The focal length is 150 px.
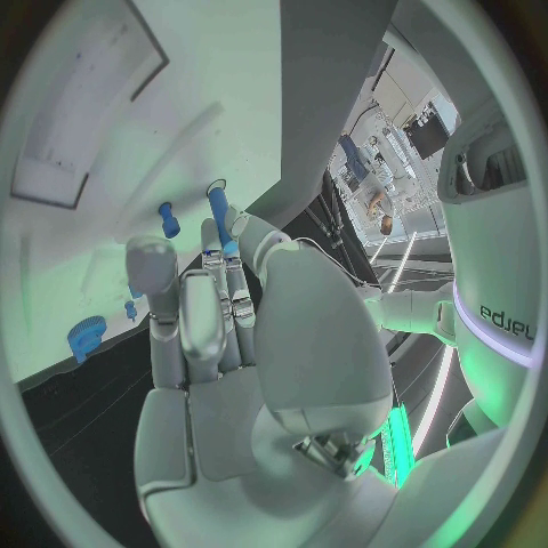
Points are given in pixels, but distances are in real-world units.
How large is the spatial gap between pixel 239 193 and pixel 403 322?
1.508ft

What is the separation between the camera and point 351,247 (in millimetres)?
1376

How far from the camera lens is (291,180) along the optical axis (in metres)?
0.261

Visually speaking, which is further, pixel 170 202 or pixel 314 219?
pixel 314 219

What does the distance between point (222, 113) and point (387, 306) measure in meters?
0.481

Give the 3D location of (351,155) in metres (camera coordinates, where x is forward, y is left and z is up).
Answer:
(1.934, -1.299, 1.477)

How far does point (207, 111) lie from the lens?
68 mm

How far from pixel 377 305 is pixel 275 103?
44.3cm

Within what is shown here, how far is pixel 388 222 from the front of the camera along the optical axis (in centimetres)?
219.7

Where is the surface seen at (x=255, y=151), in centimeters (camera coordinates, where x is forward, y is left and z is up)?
(13.1, 1.3, 9.5)

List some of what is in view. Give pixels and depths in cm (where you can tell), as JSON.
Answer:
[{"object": "gear", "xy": [83, 338]}, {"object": "short blue peg", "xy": [169, 218], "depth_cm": 9.8}, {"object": "board", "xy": [136, 127]}, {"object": "long blue peg", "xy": [218, 214], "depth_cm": 12.4}]

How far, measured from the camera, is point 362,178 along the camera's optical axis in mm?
1989

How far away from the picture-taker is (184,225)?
142mm

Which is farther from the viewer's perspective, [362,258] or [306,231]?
[362,258]

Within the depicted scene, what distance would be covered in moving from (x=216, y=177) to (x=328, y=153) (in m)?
0.248

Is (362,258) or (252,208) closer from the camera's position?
(252,208)

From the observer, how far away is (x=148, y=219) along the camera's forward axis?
0.096 meters

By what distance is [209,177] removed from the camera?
11.7 centimetres
